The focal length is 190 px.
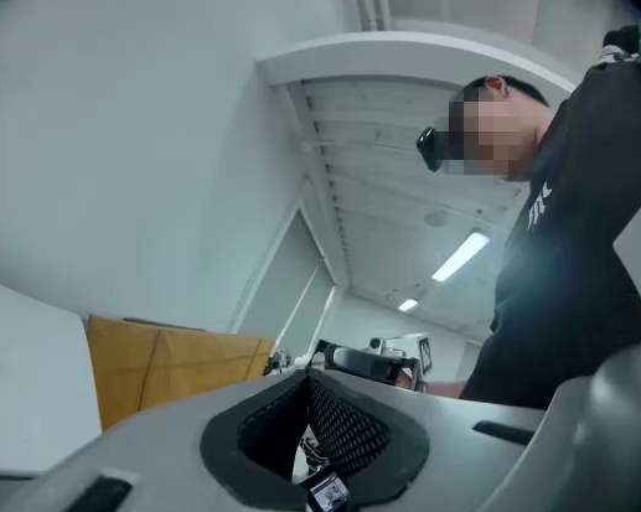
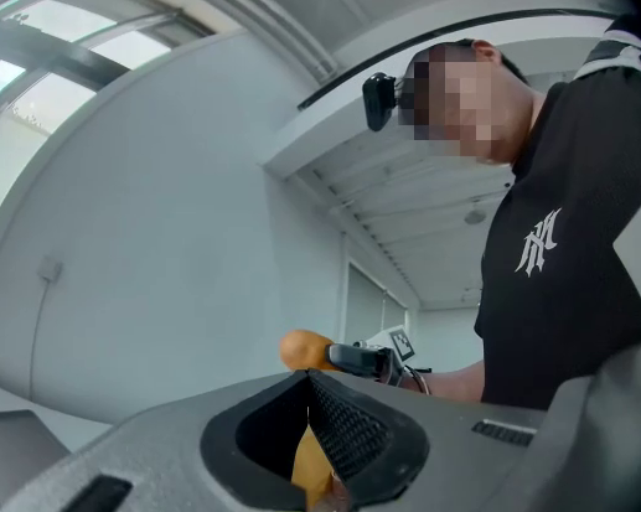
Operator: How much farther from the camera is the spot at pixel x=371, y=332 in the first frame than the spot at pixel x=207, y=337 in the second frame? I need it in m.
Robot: 3.40 metres.
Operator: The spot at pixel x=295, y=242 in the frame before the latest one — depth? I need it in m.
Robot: 2.26 metres.
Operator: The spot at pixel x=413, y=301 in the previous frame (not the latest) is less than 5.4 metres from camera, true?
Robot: Yep.
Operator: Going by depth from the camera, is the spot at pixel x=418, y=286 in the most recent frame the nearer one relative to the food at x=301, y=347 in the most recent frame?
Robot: Nope.
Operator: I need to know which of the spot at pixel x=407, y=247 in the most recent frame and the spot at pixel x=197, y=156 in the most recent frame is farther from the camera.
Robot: The spot at pixel x=407, y=247 in the most recent frame.
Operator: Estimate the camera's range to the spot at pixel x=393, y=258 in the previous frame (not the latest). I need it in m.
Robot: 2.96 metres.
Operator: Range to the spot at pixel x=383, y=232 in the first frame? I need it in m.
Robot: 2.54 metres.
